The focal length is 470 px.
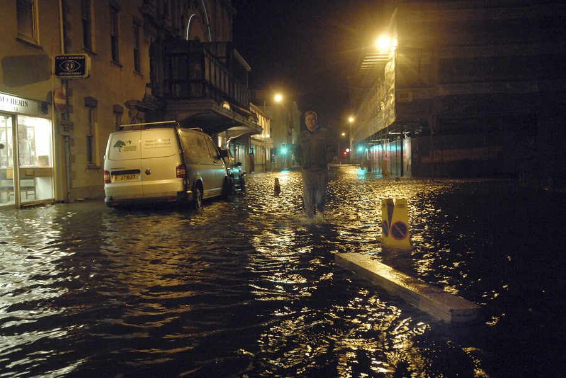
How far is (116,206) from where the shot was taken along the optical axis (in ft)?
37.7

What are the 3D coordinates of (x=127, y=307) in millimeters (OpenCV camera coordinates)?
(-1302, 995, 3932)

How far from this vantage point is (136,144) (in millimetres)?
11328

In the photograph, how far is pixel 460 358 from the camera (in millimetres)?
2799

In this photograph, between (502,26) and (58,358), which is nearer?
(58,358)

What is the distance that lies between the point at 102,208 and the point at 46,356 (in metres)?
10.4

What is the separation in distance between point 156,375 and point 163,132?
920cm

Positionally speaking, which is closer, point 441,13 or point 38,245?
point 38,245

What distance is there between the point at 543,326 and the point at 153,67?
70.9 ft

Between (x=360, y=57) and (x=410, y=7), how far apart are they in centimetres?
649

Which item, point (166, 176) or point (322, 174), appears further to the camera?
point (166, 176)

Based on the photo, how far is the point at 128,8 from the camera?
19.6 meters

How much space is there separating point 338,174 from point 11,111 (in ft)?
90.7

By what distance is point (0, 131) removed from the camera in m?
12.4

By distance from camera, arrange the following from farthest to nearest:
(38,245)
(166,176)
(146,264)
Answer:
(166,176), (38,245), (146,264)

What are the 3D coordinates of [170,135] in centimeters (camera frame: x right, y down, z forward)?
(-271, -129, 1123)

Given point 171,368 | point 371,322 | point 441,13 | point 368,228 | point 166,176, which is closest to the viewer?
point 171,368

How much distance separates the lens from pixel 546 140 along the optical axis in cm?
1681

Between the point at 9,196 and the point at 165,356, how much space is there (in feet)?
39.0

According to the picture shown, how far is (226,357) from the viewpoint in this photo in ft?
9.44

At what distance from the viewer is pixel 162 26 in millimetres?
23109

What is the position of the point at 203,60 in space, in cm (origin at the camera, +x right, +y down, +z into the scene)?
(-394, -636, 2317)

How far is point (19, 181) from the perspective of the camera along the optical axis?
12867 mm
